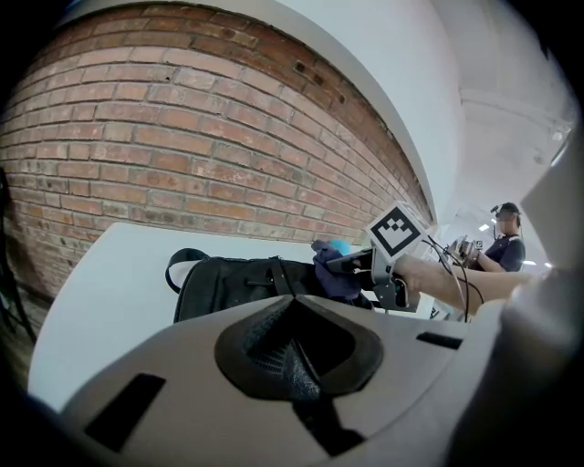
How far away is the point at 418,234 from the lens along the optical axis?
14.0cm

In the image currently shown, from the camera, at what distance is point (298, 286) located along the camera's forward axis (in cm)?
22.0

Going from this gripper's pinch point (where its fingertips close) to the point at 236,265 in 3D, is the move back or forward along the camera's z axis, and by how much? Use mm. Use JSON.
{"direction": "forward", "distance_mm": 110}

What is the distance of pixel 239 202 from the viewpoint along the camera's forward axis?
0.438 meters

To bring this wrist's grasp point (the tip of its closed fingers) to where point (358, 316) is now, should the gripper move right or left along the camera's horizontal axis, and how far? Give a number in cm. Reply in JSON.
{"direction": "right", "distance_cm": 3.3}

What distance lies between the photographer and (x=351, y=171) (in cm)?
57.8

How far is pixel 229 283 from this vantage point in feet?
0.590

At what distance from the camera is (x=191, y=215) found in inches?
15.14

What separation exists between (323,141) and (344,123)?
130 millimetres

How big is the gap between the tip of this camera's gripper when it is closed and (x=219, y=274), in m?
0.141

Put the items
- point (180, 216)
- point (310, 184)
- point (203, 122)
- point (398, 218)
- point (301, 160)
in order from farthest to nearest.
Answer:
point (310, 184) > point (301, 160) > point (180, 216) > point (203, 122) > point (398, 218)

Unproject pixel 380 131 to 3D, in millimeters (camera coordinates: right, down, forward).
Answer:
(439, -492, 525)

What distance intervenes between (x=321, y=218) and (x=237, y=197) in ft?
1.266

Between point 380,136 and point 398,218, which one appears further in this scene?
point 380,136

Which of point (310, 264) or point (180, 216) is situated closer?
point (310, 264)

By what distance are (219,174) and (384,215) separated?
42.7 cm

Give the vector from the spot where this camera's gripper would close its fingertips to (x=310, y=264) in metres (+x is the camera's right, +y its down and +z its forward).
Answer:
(0.034, 0.024, 0.188)

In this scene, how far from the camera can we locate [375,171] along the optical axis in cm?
64.6

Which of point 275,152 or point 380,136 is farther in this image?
point 380,136

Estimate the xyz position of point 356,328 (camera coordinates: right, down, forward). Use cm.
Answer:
(3.5, 5.3, 6.1)

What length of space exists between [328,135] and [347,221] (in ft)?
1.498

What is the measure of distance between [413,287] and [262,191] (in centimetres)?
46.7

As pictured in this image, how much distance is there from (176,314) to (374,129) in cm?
87.4

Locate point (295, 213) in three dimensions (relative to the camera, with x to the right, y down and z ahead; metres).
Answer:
(0.014, -0.068, 0.560)

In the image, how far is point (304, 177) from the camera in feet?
1.628

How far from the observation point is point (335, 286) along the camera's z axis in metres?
0.242

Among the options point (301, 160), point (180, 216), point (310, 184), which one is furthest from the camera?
point (310, 184)
